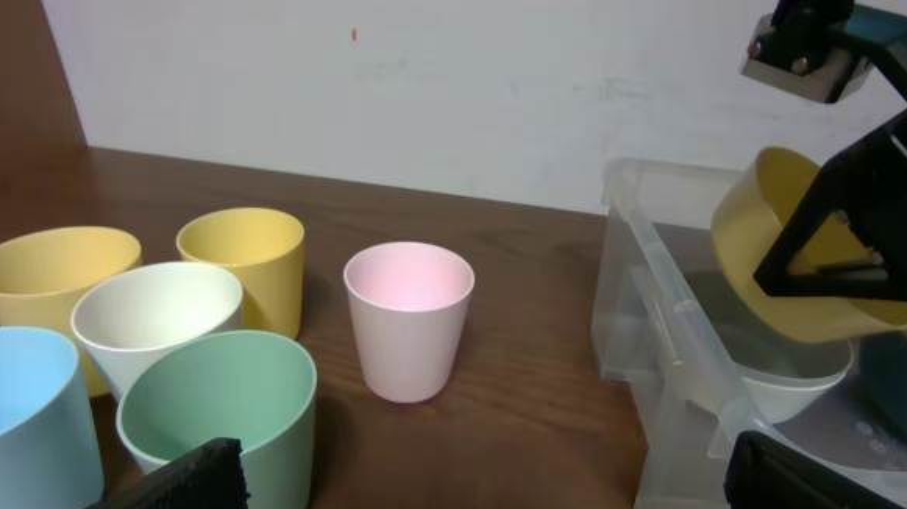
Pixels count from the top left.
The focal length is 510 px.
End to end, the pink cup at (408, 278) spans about 4 inches.
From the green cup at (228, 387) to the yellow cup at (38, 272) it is 6 inches.
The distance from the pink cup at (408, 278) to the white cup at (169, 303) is 6 inches.
